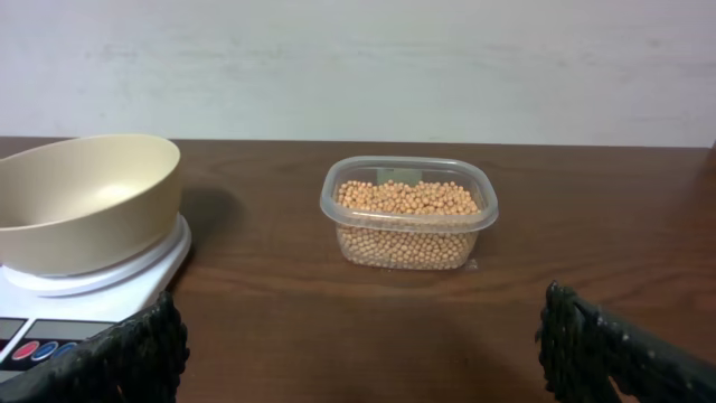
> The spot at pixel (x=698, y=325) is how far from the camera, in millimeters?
285 mm
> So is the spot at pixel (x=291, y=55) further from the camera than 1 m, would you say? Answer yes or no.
no
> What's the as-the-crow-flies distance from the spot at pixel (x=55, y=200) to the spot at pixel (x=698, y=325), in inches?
22.8 in
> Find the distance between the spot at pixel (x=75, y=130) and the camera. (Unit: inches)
24.5 in
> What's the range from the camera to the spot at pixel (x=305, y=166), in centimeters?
53.7 cm
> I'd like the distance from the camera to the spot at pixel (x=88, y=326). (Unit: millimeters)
269 mm
